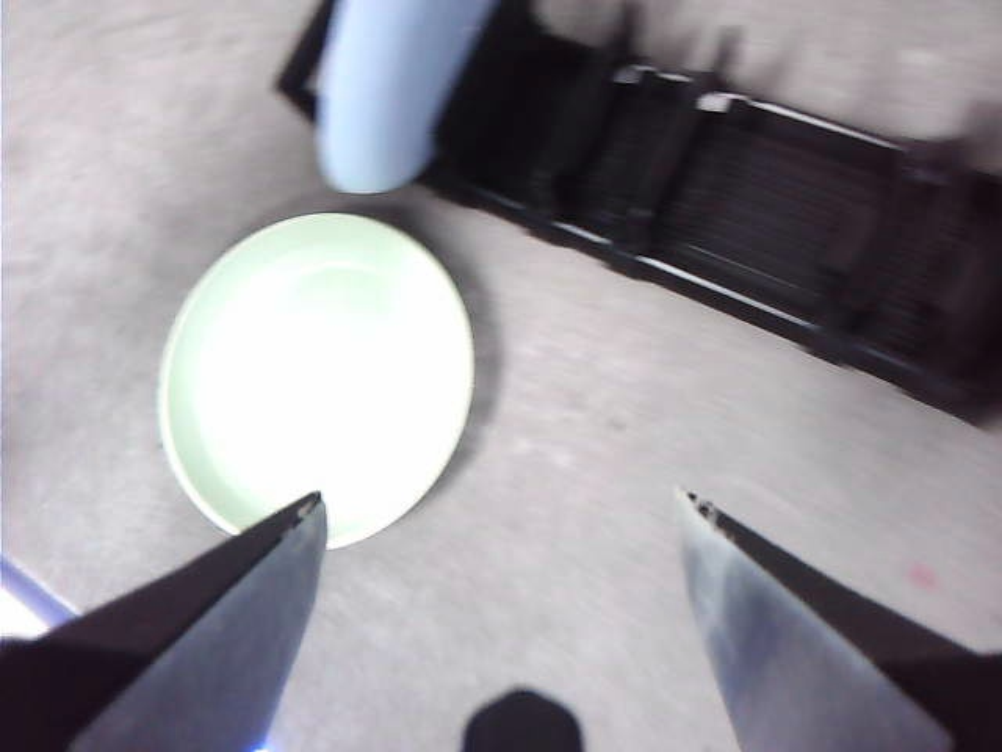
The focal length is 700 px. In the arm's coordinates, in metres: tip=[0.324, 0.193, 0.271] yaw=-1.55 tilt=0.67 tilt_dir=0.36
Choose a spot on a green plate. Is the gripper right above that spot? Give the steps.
Green plate: pixel (315, 378)
Going straight down, the gripper lands at: (630, 544)
Gap right in the picture ≈ -0.191 m
Gap up in the picture ≈ 0.099 m
Picture right, in the arm's axes = (cos(yaw), sin(yaw)) = (cos(-1.55), sin(-1.55)) = (0.021, -1.000)
Picture up, in the arm's axes = (-sin(yaw), cos(yaw)) = (1.000, 0.021)
Move = gap right * picture right + gap up * picture up = -0.191 * (0.021, -1.000) + 0.099 * (1.000, 0.021) = (0.095, 0.193) m
Target = tip + move = (0.324, 0.193) + (0.095, 0.193) = (0.419, 0.386) m
Distance to move = sqrt(0.095^2 + 0.193^2) = 0.215 m
Lined up (within 0.02 m)? 0.215 >= 0.02, so no
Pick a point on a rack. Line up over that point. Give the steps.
Rack: pixel (752, 206)
Going straight down, the gripper lands at: (630, 544)
Gap right in the picture ≈ 0.072 m
Gap up in the picture ≈ 0.179 m
Picture right, in the arm's axes = (cos(yaw), sin(yaw)) = (cos(-1.55), sin(-1.55)) = (0.021, -1.000)
Picture up, in the arm's axes = (-sin(yaw), cos(yaw)) = (1.000, 0.021)
Move = gap right * picture right + gap up * picture up = 0.072 * (0.021, -1.000) + 0.179 * (1.000, 0.021) = (0.181, -0.068) m
Target = tip + move = (0.324, 0.193) + (0.181, -0.068) = (0.505, 0.125) m
Distance to move = sqrt(0.181^2 + (-0.068)^2) = 0.193 m
Lined up before moving (within 0.02 m)? 0.193 >= 0.02, so no
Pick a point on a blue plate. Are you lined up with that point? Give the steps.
Blue plate: pixel (393, 86)
Going straight down, the gripper lands at: (630, 544)
Gap right in the picture ≈ -0.075 m
Gap up in the picture ≈ 0.176 m
Picture right, in the arm's axes = (cos(yaw), sin(yaw)) = (cos(-1.55), sin(-1.55)) = (0.021, -1.000)
Picture up, in the arm's axes = (-sin(yaw), cos(yaw)) = (1.000, 0.021)
Move = gap right * picture right + gap up * picture up = -0.075 * (0.021, -1.000) + 0.176 * (1.000, 0.021) = (0.174, 0.079) m
Target = tip + move = (0.324, 0.193) + (0.174, 0.079) = (0.498, 0.272) m
Distance to move = sqrt(0.174^2 + 0.079^2) = 0.191 m
Lined up (within 0.02 m)? 0.191 >= 0.02, so no
